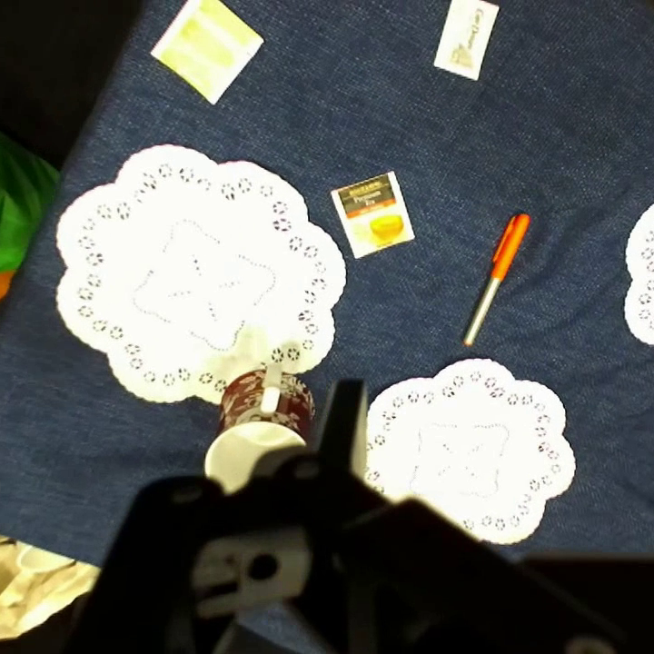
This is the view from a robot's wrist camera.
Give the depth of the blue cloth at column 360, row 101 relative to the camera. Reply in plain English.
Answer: Along the camera's viewing axis, the blue cloth at column 360, row 101 is 54.6 cm out.
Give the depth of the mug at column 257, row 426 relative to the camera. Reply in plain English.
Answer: Along the camera's viewing axis, the mug at column 257, row 426 is 56.5 cm out.
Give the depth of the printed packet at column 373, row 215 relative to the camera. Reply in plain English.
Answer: Along the camera's viewing axis, the printed packet at column 373, row 215 is 58.7 cm out.
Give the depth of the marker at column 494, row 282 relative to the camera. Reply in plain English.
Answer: Along the camera's viewing axis, the marker at column 494, row 282 is 63.0 cm out.
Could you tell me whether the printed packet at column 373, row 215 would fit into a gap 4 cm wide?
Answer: No.
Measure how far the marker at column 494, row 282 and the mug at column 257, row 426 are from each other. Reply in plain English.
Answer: The marker at column 494, row 282 and the mug at column 257, row 426 sit about 25.3 cm from each other.
